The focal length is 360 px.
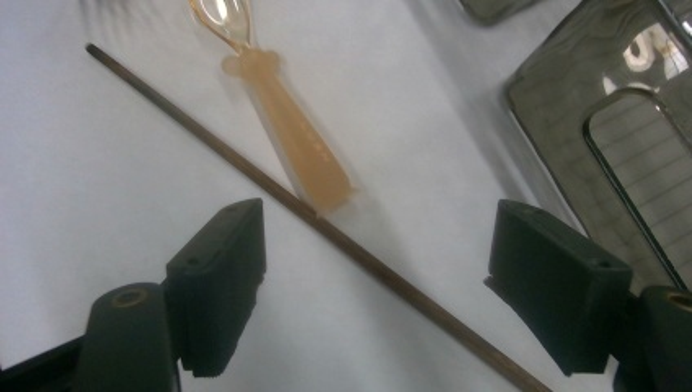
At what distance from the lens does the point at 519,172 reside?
164 mm

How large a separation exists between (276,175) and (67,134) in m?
0.094

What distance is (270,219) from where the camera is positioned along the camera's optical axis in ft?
0.505

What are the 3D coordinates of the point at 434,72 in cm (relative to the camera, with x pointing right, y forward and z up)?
(4.3, 17.0, 5.9)

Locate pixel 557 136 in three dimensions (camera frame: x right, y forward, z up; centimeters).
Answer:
(8.9, 14.8, 2.5)

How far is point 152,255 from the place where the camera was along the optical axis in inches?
5.85

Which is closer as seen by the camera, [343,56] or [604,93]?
[604,93]

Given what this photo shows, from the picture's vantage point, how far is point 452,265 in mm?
155

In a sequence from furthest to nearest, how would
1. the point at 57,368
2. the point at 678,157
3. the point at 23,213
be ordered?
1. the point at 23,213
2. the point at 678,157
3. the point at 57,368

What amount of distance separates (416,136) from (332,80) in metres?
0.047

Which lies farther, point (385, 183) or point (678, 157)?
point (385, 183)

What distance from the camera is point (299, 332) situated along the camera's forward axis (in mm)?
147

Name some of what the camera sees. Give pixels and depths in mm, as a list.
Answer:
- orange plastic spoon (281,123): 158 mm
- thin brown stick (312,214): 154 mm

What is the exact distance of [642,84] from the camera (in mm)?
106

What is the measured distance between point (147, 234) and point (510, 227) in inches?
5.50

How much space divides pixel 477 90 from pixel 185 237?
0.490ft

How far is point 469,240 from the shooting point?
0.157m

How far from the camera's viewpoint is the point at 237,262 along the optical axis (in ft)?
0.257
